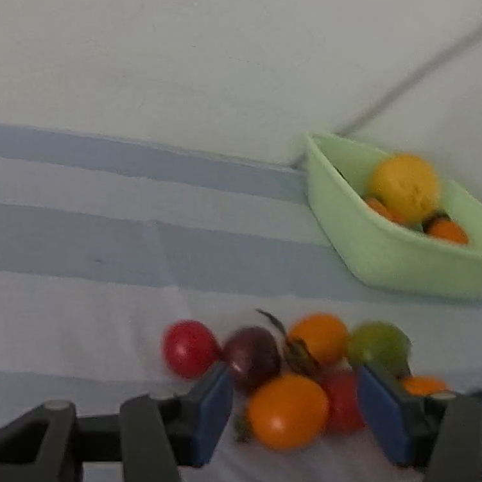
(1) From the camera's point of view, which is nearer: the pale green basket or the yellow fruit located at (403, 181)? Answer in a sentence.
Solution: Looking at the pale green basket and the yellow fruit located at (403, 181), the camera sits closer to the pale green basket.
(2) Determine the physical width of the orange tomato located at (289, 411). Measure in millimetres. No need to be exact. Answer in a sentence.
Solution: Measured across, the orange tomato located at (289, 411) comes to 33mm.
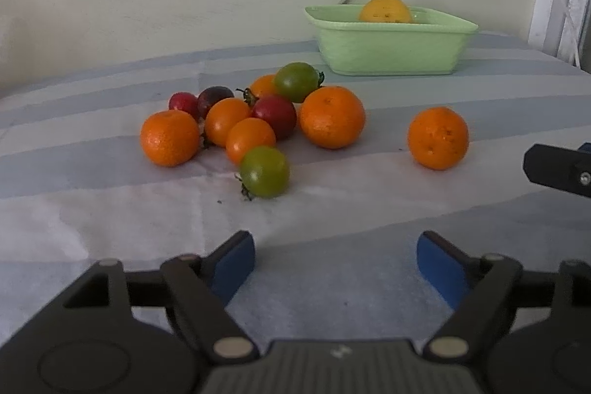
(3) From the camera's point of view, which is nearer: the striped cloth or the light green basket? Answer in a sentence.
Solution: Looking at the striped cloth and the light green basket, the camera sits closer to the striped cloth.
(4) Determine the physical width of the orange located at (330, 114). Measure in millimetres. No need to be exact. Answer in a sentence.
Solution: Measured across, the orange located at (330, 114) comes to 41mm.
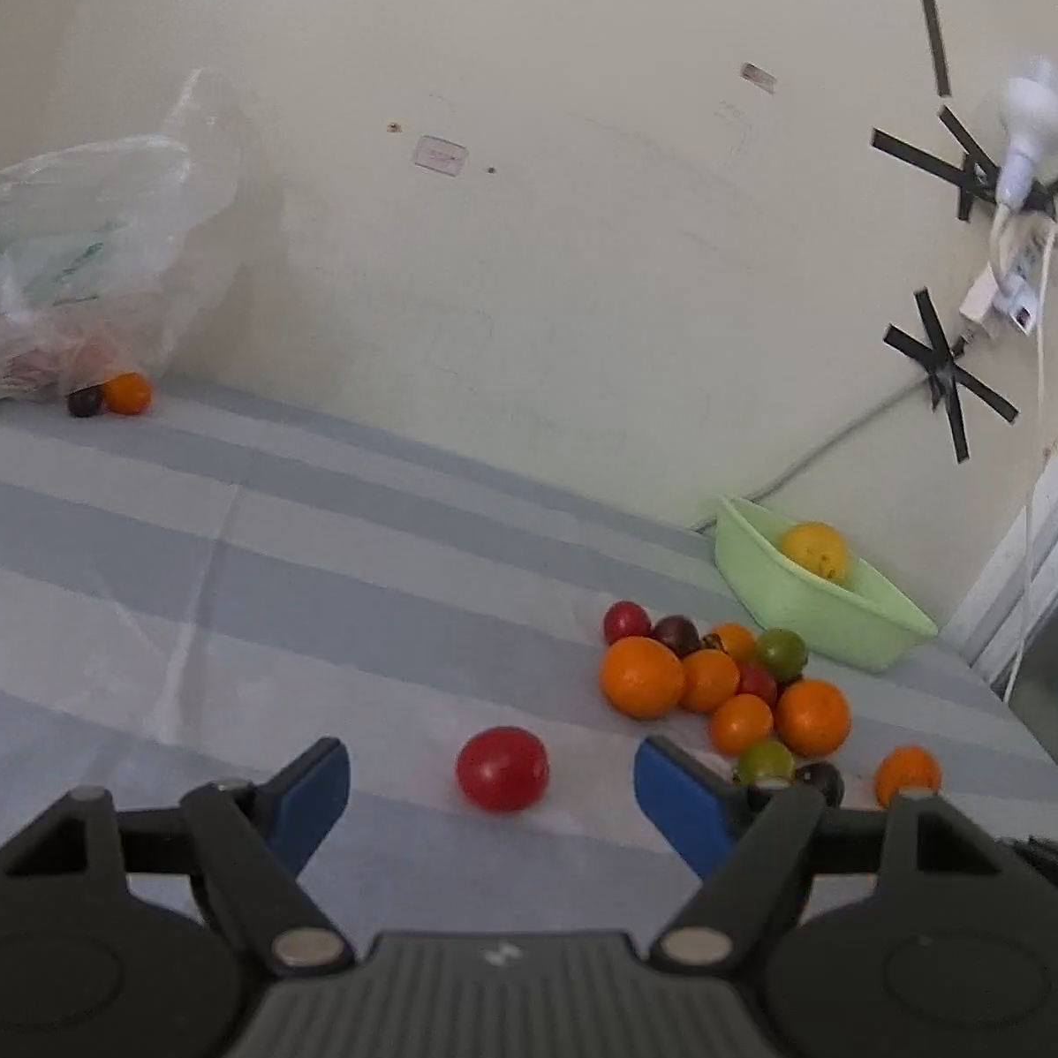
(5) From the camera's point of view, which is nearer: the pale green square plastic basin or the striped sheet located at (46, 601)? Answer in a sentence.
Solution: Looking at the pale green square plastic basin and the striped sheet located at (46, 601), the camera sits closer to the striped sheet.
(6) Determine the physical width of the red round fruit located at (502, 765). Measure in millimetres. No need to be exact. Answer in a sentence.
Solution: Measured across, the red round fruit located at (502, 765) comes to 30mm.
